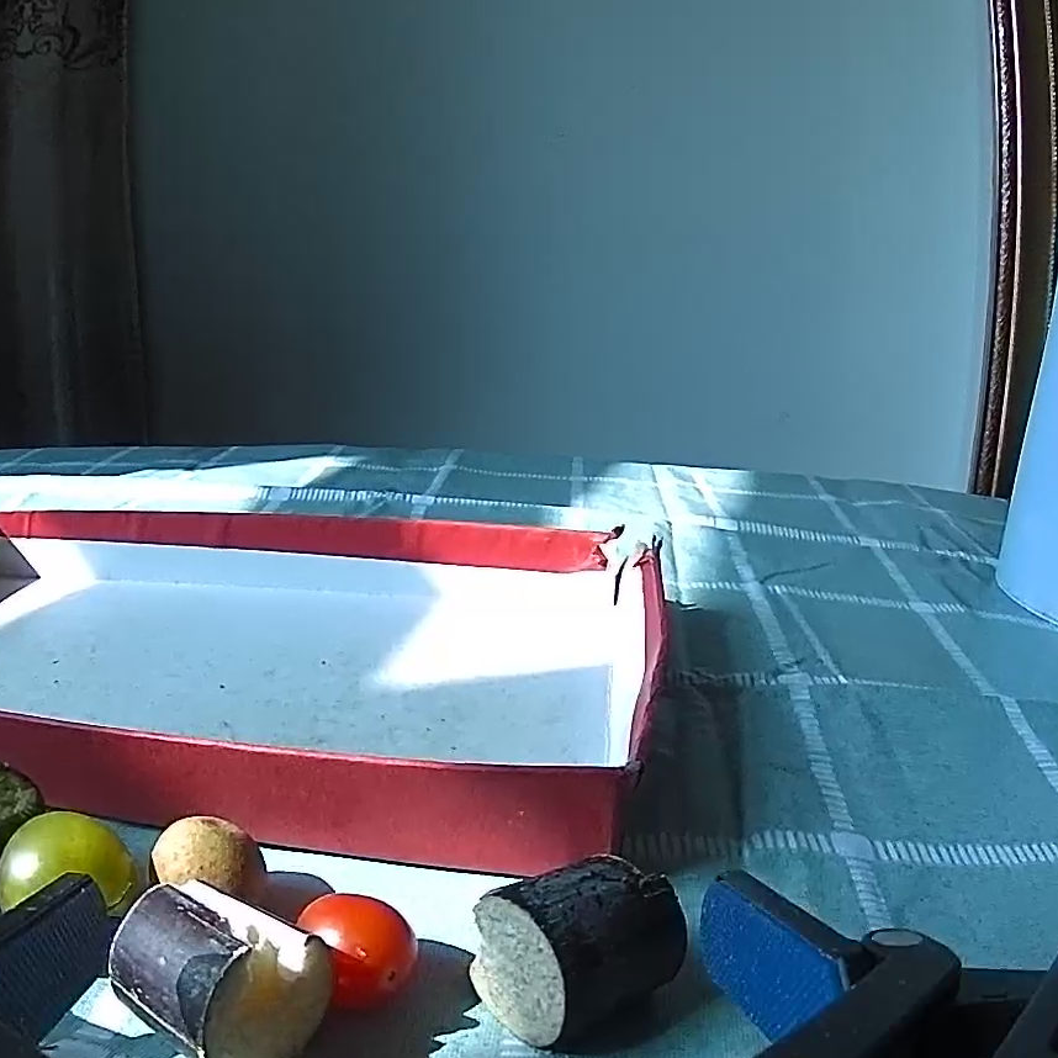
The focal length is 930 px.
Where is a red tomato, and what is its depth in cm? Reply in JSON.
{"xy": [370, 939], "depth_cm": 18.8}
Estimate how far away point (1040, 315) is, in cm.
76.6
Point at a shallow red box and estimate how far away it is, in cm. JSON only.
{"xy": [158, 666], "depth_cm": 34.7}
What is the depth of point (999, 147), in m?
0.72
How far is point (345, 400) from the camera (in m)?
1.29
